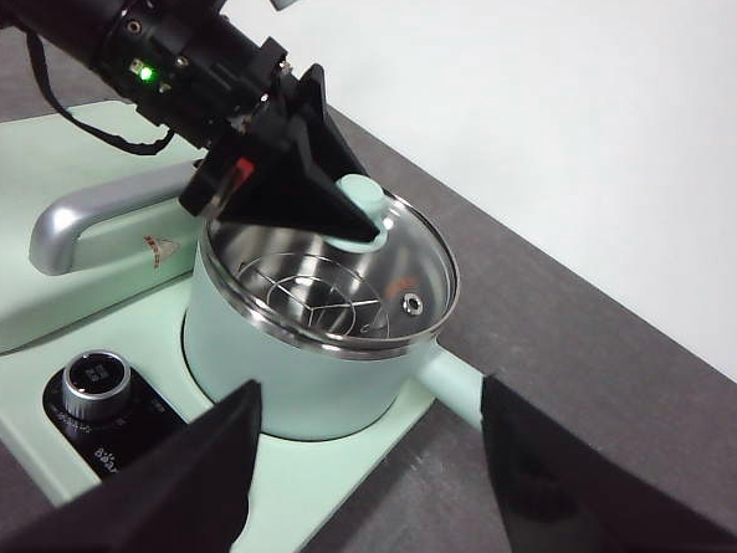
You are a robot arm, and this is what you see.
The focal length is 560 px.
required lateral move for the pot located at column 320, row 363: Left
TCP approach distance the pot: 5.7 in
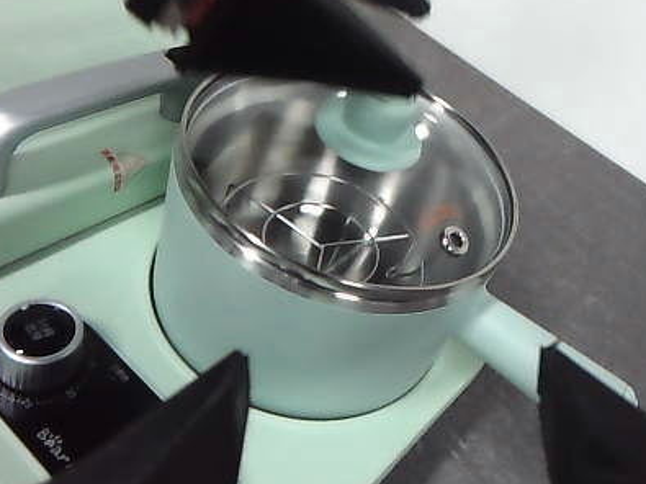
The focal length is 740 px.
required lateral move for the lid located at column 370, row 203: Left
TCP approach distance the lid located at column 370, row 203: 10.1 in
